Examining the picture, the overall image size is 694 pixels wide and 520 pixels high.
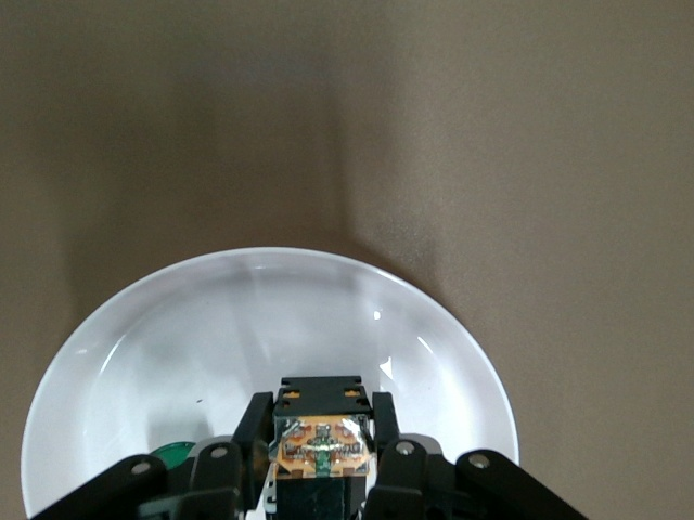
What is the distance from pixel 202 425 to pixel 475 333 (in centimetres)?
11.5

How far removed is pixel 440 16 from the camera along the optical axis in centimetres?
14.5

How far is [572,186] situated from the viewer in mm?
159

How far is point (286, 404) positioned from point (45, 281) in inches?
3.99

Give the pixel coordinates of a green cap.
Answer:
(171,455)

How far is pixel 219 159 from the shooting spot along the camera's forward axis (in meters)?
0.15

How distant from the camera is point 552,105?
15.3 centimetres

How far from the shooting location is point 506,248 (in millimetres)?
162

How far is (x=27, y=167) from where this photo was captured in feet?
0.48

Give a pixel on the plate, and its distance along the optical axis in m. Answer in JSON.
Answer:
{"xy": [163, 336], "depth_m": 0.156}

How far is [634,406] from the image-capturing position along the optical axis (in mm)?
179

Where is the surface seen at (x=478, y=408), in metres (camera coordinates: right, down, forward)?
(0.051, 0.058, 0.165)

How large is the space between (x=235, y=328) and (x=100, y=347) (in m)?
0.05

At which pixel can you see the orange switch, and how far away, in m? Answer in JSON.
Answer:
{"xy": [322, 436], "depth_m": 0.143}

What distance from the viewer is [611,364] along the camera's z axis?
17.4 centimetres

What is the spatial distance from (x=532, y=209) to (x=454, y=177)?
0.109 feet

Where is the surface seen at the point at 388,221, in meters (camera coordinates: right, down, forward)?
(0.015, -0.015, 0.158)

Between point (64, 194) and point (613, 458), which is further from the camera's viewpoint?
point (613, 458)

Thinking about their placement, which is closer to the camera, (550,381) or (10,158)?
(10,158)
